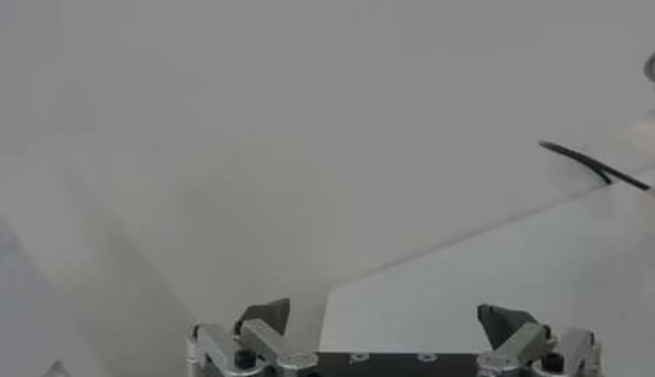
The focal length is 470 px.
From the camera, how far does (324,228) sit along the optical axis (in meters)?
0.709

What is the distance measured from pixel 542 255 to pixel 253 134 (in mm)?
422

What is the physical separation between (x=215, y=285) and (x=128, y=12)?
16.12 inches

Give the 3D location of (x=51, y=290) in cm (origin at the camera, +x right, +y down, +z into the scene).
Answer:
(-36.6, 13.7, 64.3)

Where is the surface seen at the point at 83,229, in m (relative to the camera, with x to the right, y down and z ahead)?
(-0.371, 0.063, 0.735)

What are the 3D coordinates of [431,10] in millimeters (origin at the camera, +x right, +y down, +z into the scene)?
(136, -231, 604)

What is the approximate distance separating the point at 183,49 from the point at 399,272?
43.2 cm

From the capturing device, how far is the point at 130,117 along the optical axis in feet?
2.220

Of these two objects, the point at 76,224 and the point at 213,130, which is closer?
the point at 213,130

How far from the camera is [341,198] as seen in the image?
0.692 meters

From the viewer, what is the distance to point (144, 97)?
0.667 meters

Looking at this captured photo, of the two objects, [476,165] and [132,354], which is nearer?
[476,165]

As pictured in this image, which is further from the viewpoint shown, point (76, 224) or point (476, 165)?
point (76, 224)

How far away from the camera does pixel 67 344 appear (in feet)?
2.064

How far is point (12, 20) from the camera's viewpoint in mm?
649

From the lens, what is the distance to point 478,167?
0.665 meters

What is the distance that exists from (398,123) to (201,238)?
13.57 inches

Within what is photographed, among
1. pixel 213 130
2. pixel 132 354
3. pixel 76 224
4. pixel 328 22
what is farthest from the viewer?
pixel 132 354

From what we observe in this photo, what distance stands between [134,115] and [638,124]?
610 mm

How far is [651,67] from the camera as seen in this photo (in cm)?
36.5

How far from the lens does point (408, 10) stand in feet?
1.989

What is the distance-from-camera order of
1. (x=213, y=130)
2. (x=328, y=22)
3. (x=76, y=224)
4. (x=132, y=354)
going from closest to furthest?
(x=328, y=22)
(x=213, y=130)
(x=76, y=224)
(x=132, y=354)

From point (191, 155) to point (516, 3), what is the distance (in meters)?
0.490
